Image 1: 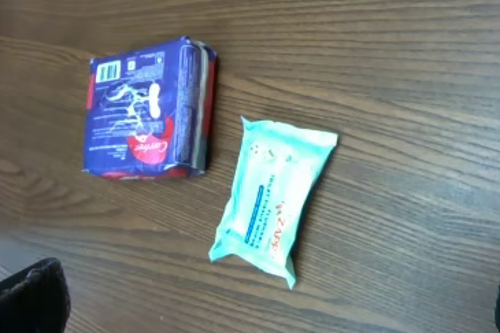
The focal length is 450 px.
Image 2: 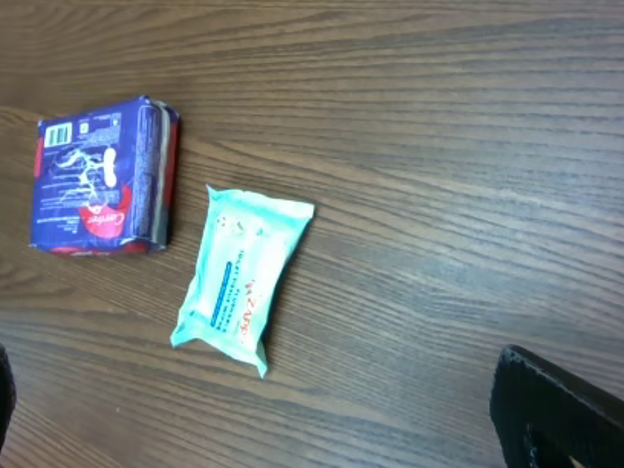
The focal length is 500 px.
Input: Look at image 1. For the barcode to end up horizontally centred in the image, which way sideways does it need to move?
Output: Right.
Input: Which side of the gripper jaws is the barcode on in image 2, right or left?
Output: Left.
